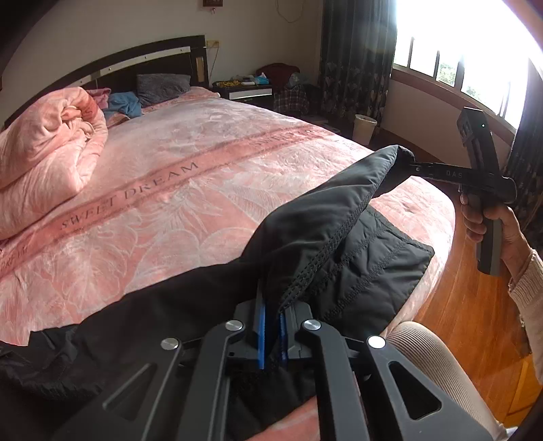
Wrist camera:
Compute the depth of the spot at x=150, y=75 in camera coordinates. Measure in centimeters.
about 106.7 cm

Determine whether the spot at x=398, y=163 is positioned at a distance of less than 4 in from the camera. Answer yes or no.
no

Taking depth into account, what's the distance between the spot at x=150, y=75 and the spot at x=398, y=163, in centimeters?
about 178.0 cm

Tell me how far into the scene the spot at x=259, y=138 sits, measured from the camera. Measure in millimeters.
about 612 mm

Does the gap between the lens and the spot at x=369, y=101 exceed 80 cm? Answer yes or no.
yes

